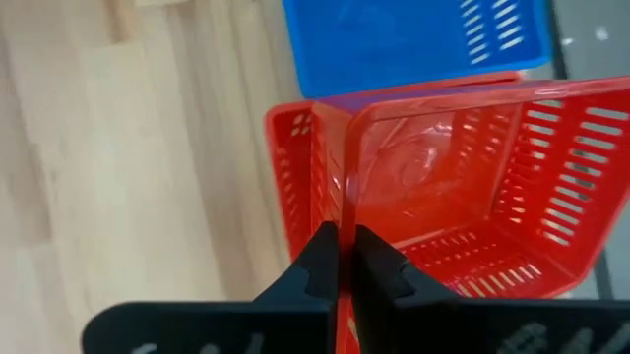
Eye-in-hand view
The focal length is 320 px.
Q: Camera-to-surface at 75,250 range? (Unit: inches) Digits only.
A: 9.4
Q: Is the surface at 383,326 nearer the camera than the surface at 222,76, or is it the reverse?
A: surface at 383,326
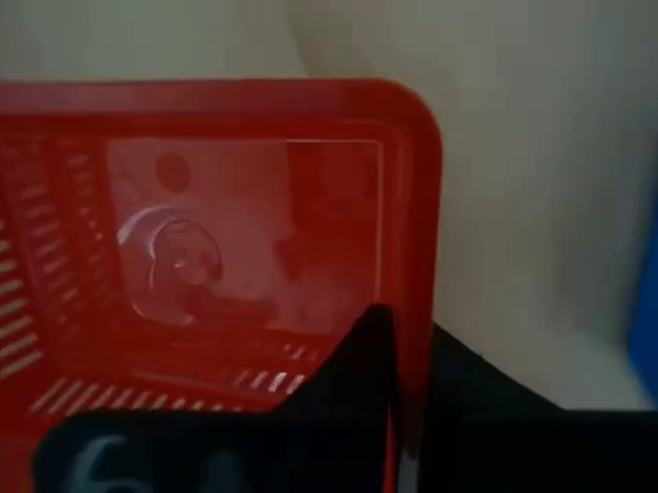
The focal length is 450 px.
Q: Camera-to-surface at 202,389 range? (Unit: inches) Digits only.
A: 6.7
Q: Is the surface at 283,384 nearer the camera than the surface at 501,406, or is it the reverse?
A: surface at 501,406
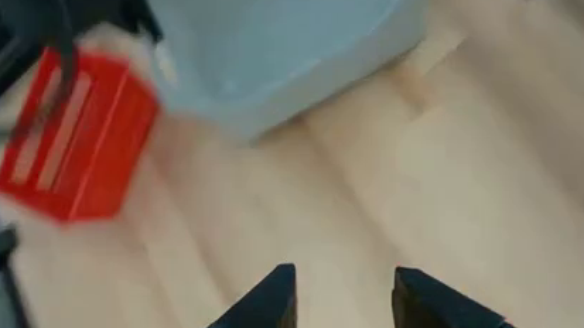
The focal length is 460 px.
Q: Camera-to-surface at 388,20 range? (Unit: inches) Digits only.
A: 12.6
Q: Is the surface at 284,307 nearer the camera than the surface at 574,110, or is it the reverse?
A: surface at 284,307
